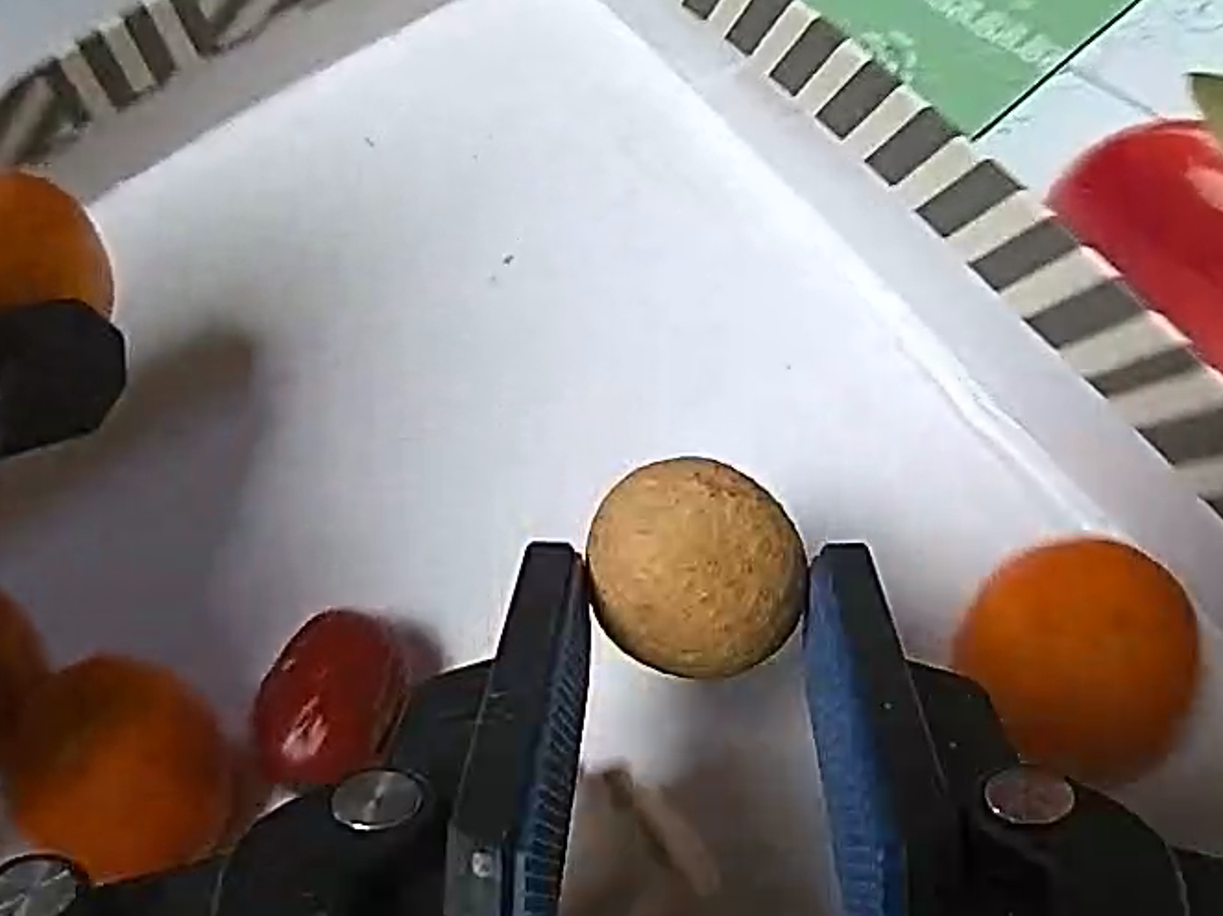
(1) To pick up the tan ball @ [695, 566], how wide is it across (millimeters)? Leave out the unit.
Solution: 23
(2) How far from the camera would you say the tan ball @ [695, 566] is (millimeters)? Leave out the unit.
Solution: 112
